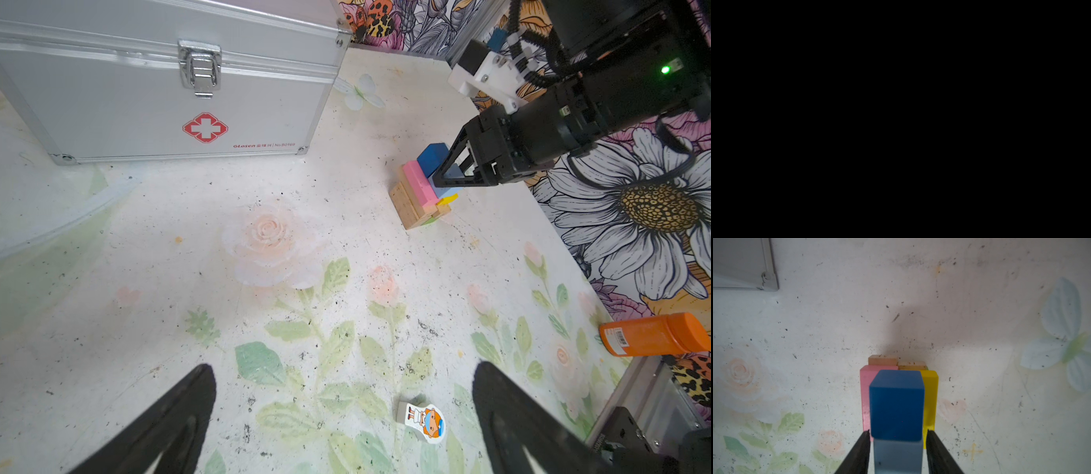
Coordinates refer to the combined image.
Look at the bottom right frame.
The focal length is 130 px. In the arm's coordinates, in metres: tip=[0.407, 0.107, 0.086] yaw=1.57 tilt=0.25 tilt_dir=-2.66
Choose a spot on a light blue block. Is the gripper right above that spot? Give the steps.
Light blue block: at (898, 456)
Where the gripper would land: (896, 438)
Error right in the picture ≈ 0.003 m
Error up in the picture ≈ 0.004 m
Picture right, in the arm's axes = (cos(yaw), sin(yaw)) = (cos(1.57), sin(1.57)) = (0.001, 1.000)
Picture up, in the arm's axes = (-sin(yaw), cos(yaw)) = (-1.000, 0.001)
Move = error right × picture right + error up × picture up = 0.003 × (0.001, 1.000) + 0.004 × (-1.000, 0.001) = (-0.004, 0.003) m
Target = tip + move = (0.407, 0.107) + (-0.004, 0.003) = (0.403, 0.110) m
Length of the move = √((-0.004)² + 0.003²) = 0.005 m
Lined up (within 0.02 m)? 0.005 < 0.02, so yes
